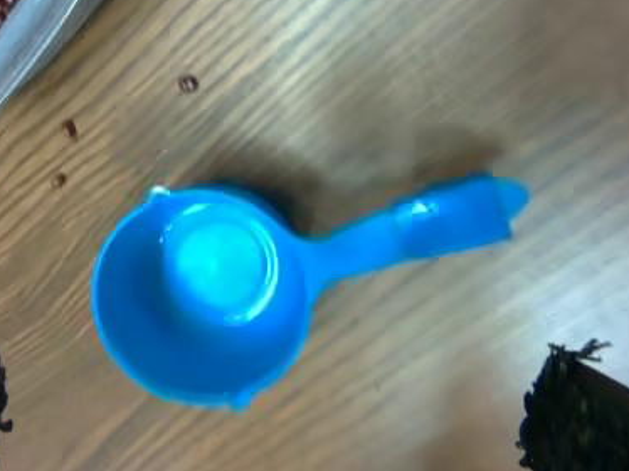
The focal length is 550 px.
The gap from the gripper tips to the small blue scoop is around 18 cm.
